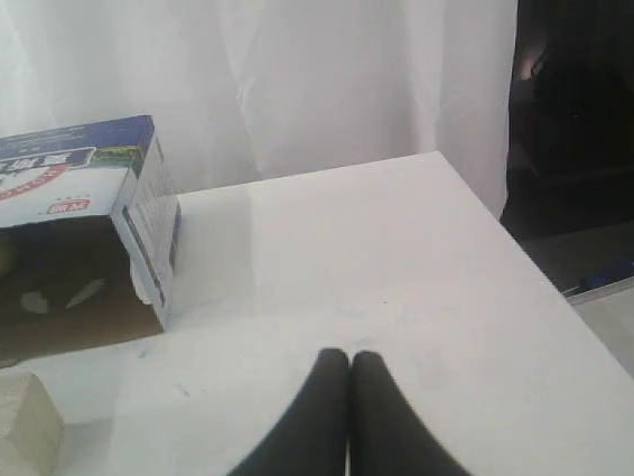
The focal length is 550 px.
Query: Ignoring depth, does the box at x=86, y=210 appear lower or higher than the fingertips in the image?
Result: Higher.
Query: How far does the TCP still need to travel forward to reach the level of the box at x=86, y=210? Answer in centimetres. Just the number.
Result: 33.1
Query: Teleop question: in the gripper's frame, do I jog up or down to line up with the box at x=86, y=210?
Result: down
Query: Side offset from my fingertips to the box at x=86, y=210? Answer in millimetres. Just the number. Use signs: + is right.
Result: -208
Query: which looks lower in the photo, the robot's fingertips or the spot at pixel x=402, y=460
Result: The spot at pixel x=402, y=460.
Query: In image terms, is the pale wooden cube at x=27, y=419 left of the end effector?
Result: Yep.
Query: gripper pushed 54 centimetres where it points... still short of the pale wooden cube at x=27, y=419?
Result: Nope.
